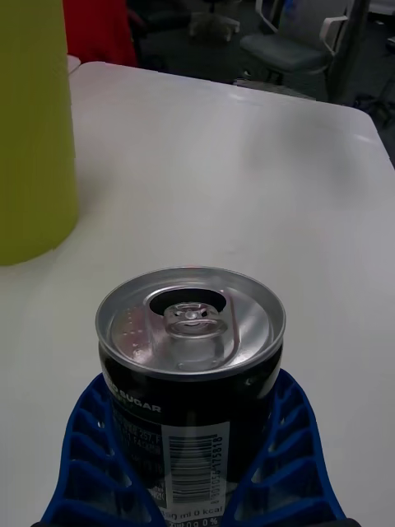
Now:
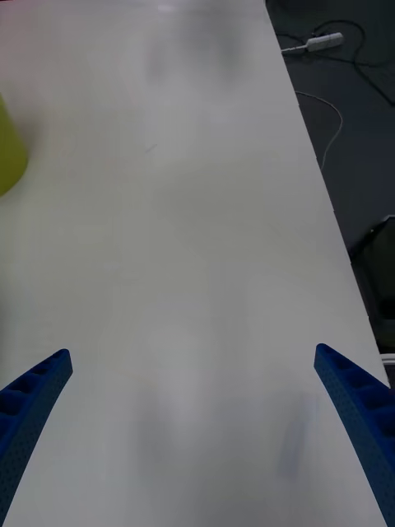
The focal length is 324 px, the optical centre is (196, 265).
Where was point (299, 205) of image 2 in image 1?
out of view
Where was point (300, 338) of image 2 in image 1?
out of view
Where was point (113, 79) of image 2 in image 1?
[205, 159]
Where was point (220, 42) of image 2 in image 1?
[329, 152]
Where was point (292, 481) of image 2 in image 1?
out of view
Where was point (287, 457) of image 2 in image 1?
out of view
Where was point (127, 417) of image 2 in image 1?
out of view
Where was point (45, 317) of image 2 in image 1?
[19, 505]
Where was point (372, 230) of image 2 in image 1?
out of view
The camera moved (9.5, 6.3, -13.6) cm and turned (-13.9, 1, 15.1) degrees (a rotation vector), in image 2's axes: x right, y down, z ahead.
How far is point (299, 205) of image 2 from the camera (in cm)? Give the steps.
In image 1: out of view, so can't triangulate
Depth by eye ≈ 43.5 cm
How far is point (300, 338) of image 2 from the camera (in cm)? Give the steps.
In image 1: out of view, so can't triangulate
Depth by eye ≈ 35.5 cm
